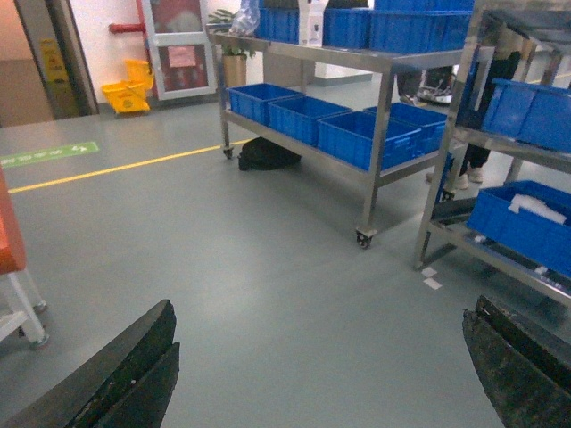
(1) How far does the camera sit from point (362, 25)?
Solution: The camera is 170.4 centimeters from point (362, 25).
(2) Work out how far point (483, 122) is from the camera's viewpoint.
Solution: I'd say 127.1 centimeters.
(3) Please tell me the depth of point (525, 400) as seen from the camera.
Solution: Approximately 8.2 centimeters.
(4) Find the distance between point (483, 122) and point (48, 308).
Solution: Somewhere around 179.1 centimeters.
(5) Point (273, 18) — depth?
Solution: Roughly 204.1 centimeters from the viewpoint.
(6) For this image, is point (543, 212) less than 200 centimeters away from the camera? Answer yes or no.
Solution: Yes
